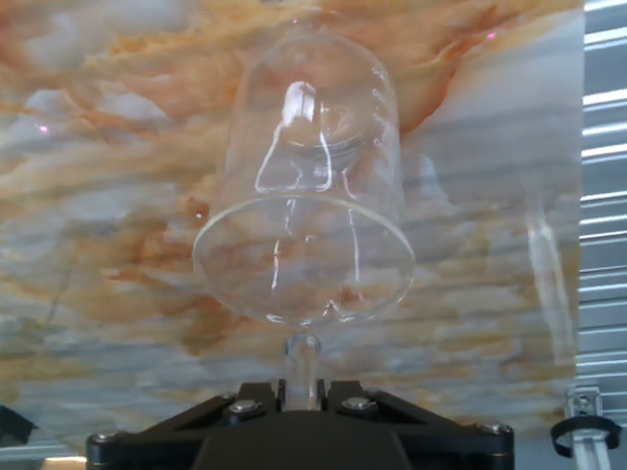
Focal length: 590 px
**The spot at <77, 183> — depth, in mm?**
391 mm

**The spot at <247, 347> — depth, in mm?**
546 mm

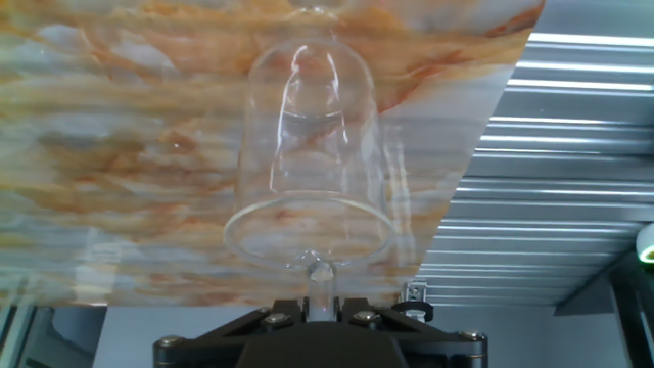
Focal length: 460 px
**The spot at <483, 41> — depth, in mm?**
293 mm

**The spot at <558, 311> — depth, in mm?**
753 mm

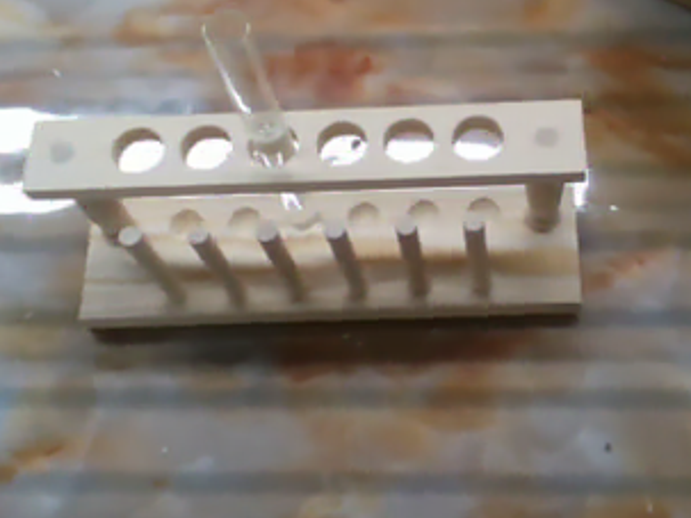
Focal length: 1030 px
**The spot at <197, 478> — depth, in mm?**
472 mm

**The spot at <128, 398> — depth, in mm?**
494 mm

